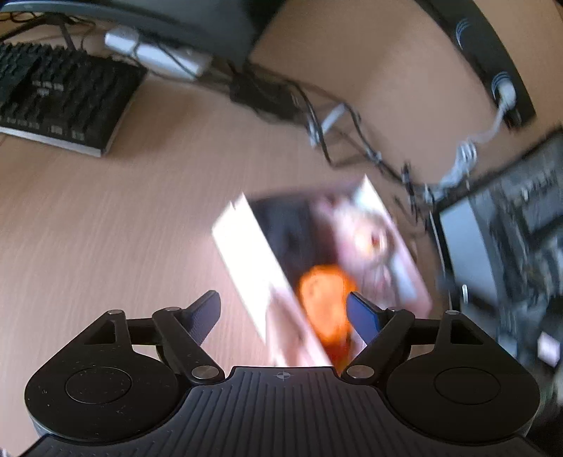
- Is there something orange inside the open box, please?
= Yes, there is an orange object inside the box.
- How much distance separates the camera from the spot at 122,146 (inches)? Leave out the unit.
= 9.1
- Where along the depth axis is the spot at 137,31, counting from the camera (inches)? Leave out the unit.
= 10.3
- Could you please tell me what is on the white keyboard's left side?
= The keyboard is actually black.
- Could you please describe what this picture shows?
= A black gripper reaches over a light wooden desk towards an open white box holding an orange object and other items, with a keyboard, cables and dark-framed equipment around it.
- The spot at 108,81 — depth (inches)? Leave out the unit.
= 8.0
- depth check: the spot at 358,388 beyond the point at 246,259? Reply YES or NO.
= NO
